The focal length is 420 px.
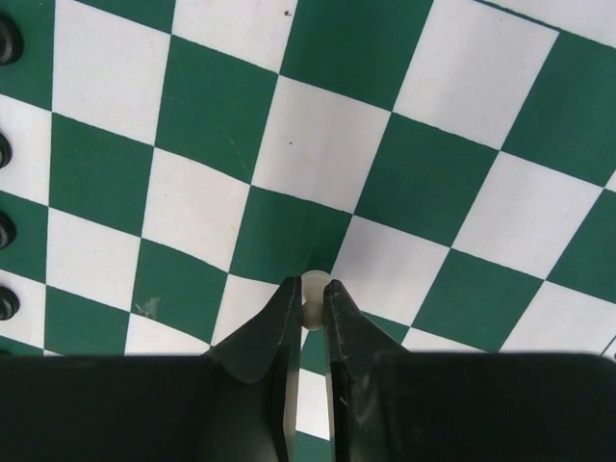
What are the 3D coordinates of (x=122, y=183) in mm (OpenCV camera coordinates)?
(-67, -17, 153)

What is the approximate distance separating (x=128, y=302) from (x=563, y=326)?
17.4 centimetres

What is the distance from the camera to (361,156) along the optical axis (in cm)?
13.8

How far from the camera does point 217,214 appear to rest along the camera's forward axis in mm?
153

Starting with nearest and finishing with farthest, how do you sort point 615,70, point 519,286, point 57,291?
point 615,70 → point 519,286 → point 57,291

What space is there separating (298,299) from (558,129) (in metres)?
0.096

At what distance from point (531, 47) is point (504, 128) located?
0.024 metres

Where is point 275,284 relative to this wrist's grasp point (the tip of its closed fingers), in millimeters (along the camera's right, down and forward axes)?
(-13, 1, 13)

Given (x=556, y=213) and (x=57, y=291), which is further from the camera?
(x=57, y=291)

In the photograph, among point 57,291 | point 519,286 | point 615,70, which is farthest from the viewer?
point 57,291

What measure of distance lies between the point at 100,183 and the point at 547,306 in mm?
172

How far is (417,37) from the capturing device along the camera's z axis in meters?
0.122

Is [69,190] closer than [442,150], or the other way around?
[442,150]

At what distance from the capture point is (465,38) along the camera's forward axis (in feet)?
0.395

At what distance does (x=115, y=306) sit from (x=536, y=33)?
181mm

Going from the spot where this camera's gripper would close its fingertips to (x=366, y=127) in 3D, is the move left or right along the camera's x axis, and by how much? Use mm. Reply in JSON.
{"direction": "right", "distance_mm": 18}

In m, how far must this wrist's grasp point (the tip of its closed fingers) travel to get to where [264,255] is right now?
0.022

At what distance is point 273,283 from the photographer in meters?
0.162

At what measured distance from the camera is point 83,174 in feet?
0.503

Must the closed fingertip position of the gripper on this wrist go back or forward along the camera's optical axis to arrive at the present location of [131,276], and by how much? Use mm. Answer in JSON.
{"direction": "forward", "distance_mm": 20}

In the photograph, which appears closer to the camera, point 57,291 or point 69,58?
point 69,58

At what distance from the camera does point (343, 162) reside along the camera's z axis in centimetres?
14.0

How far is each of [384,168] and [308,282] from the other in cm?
4.7

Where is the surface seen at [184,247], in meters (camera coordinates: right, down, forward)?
(-0.047, 0.006, 0.160)

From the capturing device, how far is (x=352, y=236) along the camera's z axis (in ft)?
0.493

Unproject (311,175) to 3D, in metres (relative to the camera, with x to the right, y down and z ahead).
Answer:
(0.001, -0.019, 0.143)

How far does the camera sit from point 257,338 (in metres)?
0.088
